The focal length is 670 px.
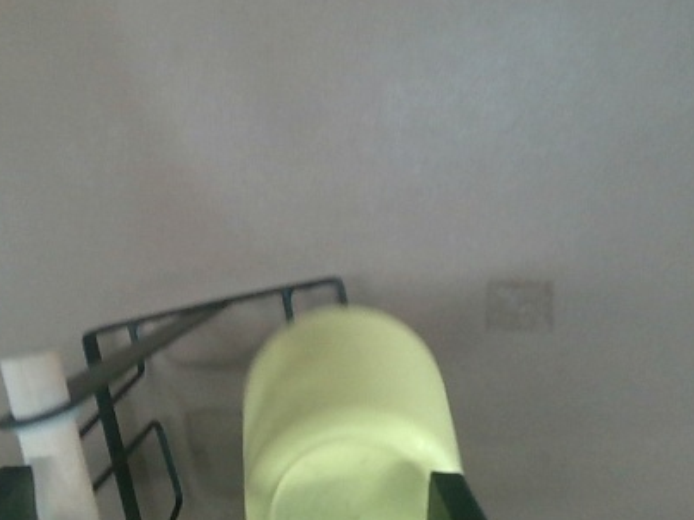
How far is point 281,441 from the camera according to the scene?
0.168 meters

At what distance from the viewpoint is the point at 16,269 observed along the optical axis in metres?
0.327

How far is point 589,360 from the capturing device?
0.315 meters

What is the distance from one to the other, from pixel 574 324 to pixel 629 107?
100 mm

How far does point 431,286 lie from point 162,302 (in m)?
0.130

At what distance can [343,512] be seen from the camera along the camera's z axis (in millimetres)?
165

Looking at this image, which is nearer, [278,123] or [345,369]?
[345,369]

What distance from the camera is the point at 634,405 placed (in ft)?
1.035

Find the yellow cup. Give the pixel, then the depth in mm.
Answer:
[341,469], 164 mm

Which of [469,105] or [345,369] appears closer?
[345,369]

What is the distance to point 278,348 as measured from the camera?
22.4cm

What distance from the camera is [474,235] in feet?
1.029

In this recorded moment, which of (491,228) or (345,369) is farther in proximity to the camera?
(491,228)

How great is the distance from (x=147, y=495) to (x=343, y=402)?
20.5 centimetres

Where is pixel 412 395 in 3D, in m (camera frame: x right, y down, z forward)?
(0.017, 0.036, 0.180)

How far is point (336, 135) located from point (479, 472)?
17.2 centimetres

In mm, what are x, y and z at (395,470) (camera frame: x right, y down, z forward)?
(11, 51, 164)

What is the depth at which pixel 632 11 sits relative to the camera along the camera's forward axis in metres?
0.303
